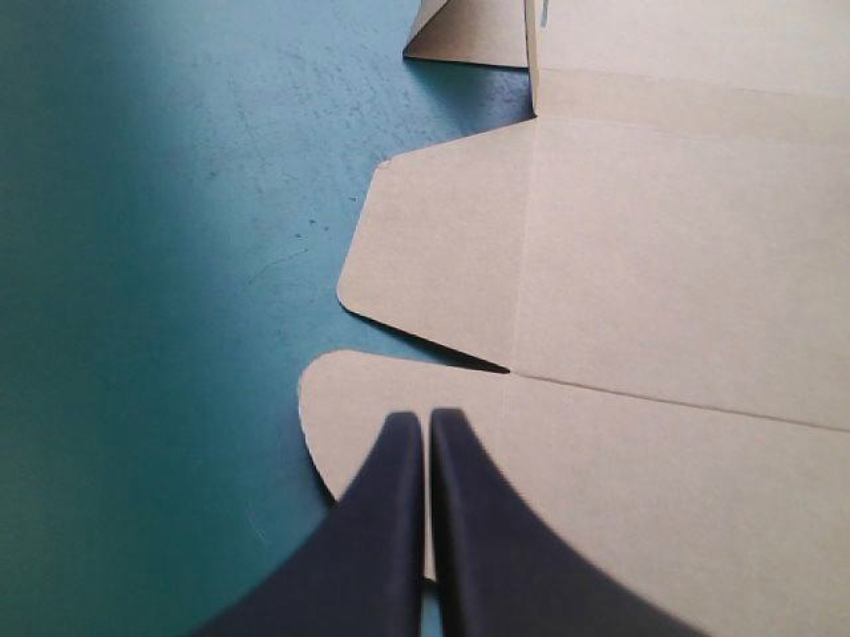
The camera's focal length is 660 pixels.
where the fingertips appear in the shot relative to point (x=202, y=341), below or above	below
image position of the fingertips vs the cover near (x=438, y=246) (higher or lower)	lower
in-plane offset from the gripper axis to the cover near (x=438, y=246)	0.012 m right, then 0.039 m down
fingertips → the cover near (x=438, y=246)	0.260 m
